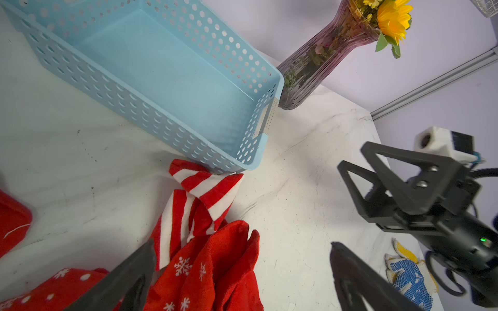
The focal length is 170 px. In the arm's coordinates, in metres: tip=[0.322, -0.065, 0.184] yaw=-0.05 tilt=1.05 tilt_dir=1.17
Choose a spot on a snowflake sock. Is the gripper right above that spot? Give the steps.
Snowflake sock: at (199, 267)
Where the gripper would land: (180, 251)
Gap right in the image ~ 0.015 m
Gap up in the image ~ -0.014 m
Image right, in the arm's axes = (cos(yaw), sin(yaw)) = (cos(-0.05), sin(-0.05)) = (0.999, -0.050)
Image up, in the arm's axes = (-sin(yaw), cos(yaw)) = (0.050, 0.999)
Move = gap right * image right + gap up * image up = 0.015 * (0.999, -0.050) + (-0.014) * (0.050, 0.999) = (0.014, -0.015) m
New position = tip + move = (0.322, -0.065) + (0.014, -0.015) = (0.336, -0.080) m
Distance to move = sqrt(0.014**2 + (-0.015)**2) = 0.021 m
Lined up (within 0.02 m)? 0.021 >= 0.02, so no
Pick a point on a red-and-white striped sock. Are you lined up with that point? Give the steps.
Red-and-white striped sock: at (207, 189)
Where the gripper would land: (180, 251)
Gap right in the image ~ 0.013 m
Gap up in the image ~ 0.064 m
Image right, in the arm's axes = (cos(yaw), sin(yaw)) = (cos(-0.05), sin(-0.05)) = (0.999, -0.050)
Image up, in the arm's axes = (-sin(yaw), cos(yaw)) = (0.050, 0.999)
Move = gap right * image right + gap up * image up = 0.013 * (0.999, -0.050) + 0.064 * (0.050, 0.999) = (0.016, 0.063) m
New position = tip + move = (0.322, -0.065) + (0.016, 0.063) = (0.338, -0.002) m
Distance to move = sqrt(0.016**2 + 0.063**2) = 0.065 m
Lined up (within 0.02 m)? 0.065 >= 0.02, so no
